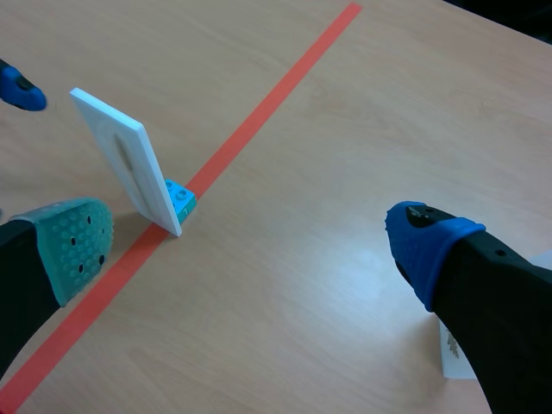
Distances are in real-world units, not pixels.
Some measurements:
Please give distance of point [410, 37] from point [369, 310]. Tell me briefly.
About 39 cm.

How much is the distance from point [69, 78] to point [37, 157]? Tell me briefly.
Roughly 11 cm.

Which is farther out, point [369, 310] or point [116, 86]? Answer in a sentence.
I'd go with point [116, 86].

